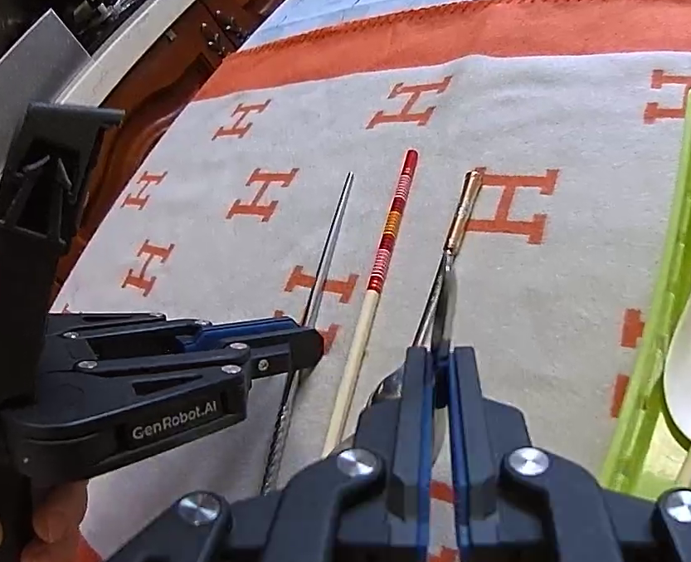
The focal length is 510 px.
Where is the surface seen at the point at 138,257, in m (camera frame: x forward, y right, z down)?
(0.384, -0.167, -0.015)

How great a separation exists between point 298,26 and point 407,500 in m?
0.530

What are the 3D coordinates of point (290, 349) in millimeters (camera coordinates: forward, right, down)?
(221, -24, 30)

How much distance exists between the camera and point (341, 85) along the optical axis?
1.210 feet

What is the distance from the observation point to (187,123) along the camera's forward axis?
0.483 m

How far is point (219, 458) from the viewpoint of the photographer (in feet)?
0.785

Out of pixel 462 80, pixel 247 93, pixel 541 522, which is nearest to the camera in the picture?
pixel 541 522

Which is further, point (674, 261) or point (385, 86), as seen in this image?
point (385, 86)

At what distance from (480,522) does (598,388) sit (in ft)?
0.398

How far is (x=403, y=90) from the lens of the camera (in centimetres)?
32.7

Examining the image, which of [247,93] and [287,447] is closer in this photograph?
[287,447]

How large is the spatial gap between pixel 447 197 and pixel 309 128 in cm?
14.7

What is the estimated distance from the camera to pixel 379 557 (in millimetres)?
68

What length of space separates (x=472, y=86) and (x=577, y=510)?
0.914ft

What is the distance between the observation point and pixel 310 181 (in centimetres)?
32.0

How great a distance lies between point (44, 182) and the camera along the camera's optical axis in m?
0.124

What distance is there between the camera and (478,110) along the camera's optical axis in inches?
10.90

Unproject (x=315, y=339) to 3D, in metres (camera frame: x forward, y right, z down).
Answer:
(0.236, -0.014, 0.027)

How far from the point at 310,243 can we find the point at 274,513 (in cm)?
22.3

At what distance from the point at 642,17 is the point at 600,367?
238mm

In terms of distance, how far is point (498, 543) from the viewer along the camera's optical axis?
0.065 meters

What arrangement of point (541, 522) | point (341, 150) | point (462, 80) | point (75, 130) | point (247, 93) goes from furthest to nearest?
point (247, 93) → point (341, 150) → point (462, 80) → point (75, 130) → point (541, 522)

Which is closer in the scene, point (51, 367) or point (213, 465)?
point (51, 367)
